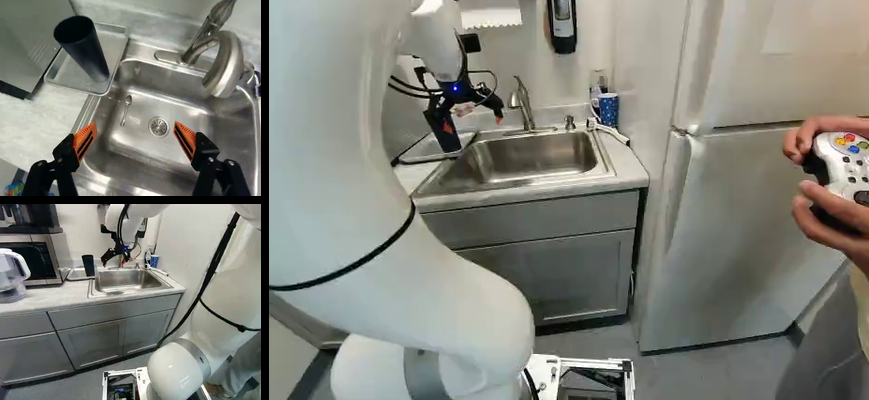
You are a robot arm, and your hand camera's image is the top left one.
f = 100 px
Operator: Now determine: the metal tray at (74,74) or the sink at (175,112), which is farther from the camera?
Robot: the sink
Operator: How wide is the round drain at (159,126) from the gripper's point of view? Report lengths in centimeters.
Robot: about 11.0 cm
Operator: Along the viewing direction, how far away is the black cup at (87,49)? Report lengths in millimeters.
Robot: about 214 mm
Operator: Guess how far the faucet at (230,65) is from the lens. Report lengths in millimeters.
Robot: about 148 mm
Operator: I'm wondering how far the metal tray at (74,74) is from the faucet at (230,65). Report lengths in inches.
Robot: about 17.0 in
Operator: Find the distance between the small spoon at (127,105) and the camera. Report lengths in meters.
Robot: about 0.544 m
